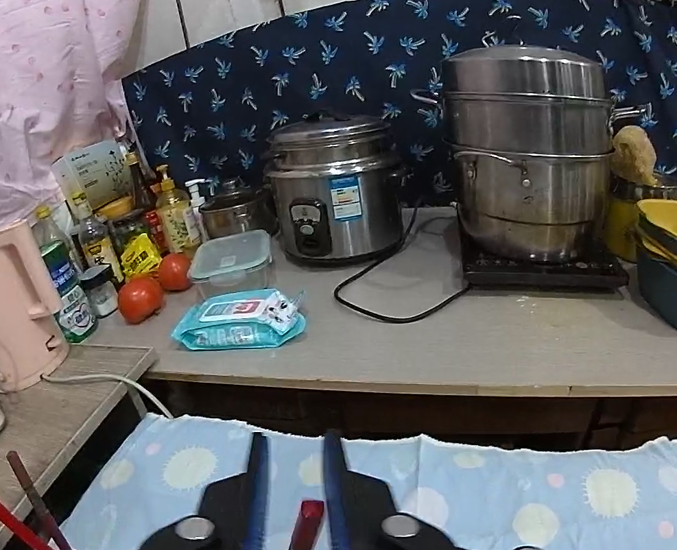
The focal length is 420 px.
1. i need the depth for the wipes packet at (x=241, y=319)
58.1 cm
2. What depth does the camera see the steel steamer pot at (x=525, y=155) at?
53.3 cm
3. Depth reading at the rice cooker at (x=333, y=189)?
71.9 cm
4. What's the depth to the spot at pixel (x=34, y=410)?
46.3 cm
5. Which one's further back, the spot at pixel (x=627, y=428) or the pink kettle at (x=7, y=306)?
The spot at pixel (x=627, y=428)
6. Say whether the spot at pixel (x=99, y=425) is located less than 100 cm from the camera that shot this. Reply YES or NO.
YES
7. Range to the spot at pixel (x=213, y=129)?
103.6 cm
